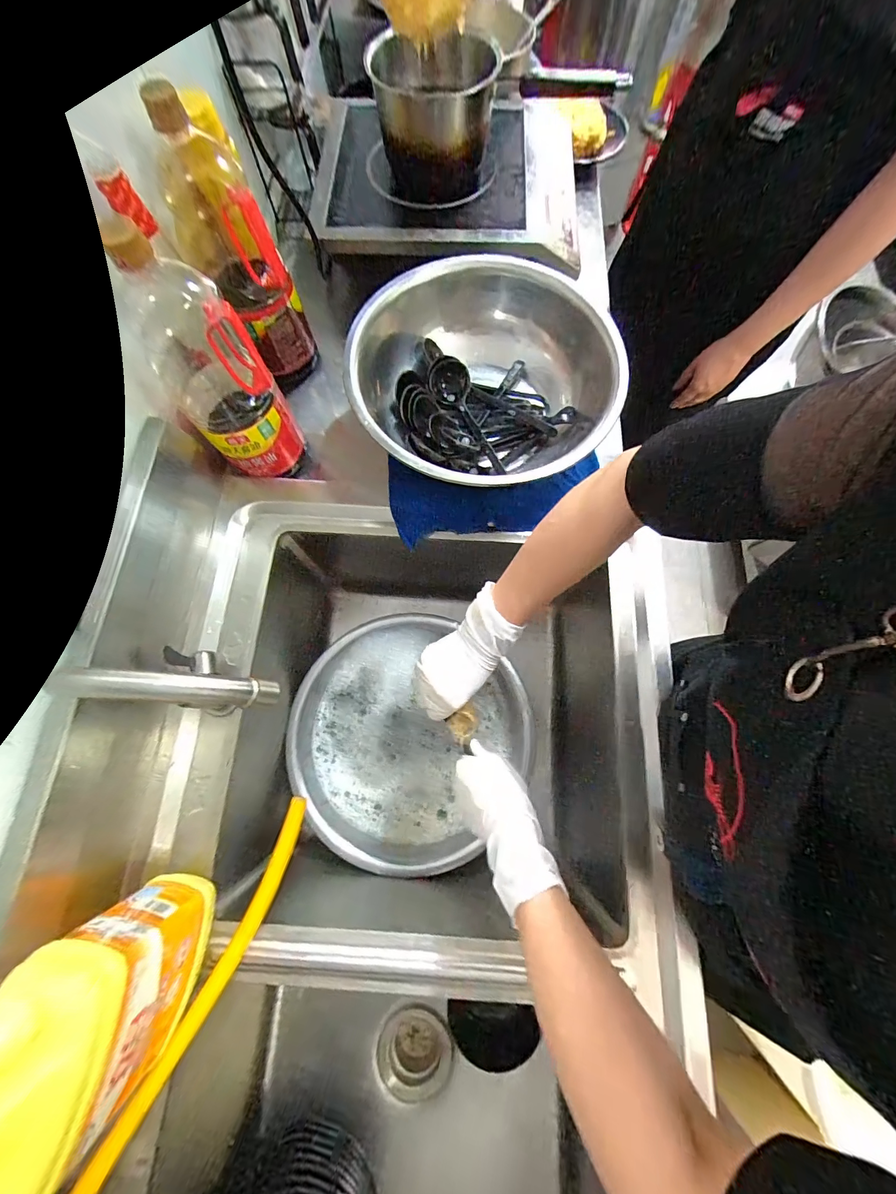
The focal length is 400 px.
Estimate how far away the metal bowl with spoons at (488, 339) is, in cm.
55.1
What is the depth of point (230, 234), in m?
0.47
